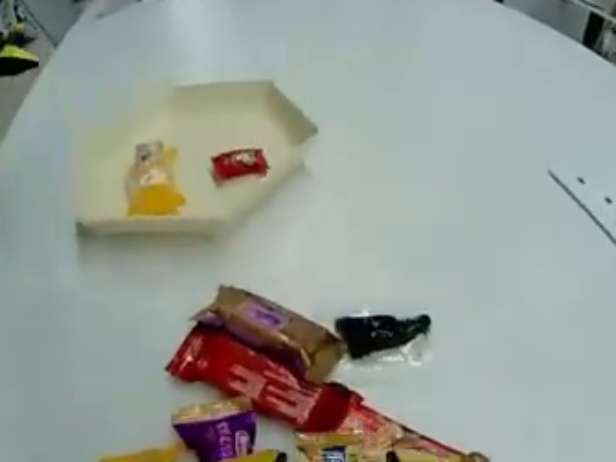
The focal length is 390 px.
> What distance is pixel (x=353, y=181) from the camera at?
~309 millimeters
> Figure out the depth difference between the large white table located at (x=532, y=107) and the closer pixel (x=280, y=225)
~144 millimeters
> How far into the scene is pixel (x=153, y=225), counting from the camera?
~252 millimeters
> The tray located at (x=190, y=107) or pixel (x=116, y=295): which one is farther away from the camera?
the tray located at (x=190, y=107)
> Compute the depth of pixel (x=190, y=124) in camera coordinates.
~374 millimeters
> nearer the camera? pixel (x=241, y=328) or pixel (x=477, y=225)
pixel (x=241, y=328)
